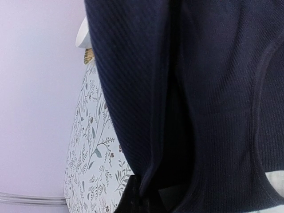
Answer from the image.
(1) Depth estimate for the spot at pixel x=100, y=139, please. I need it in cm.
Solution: 29.1cm
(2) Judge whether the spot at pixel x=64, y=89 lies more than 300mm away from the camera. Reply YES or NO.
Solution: YES
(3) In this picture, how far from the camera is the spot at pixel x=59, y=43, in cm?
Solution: 40.4cm
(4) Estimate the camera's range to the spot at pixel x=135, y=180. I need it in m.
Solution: 0.083m
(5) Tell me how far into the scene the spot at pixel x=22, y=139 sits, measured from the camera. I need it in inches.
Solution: 15.5in
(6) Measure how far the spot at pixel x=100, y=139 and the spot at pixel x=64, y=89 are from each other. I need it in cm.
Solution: 26.1cm
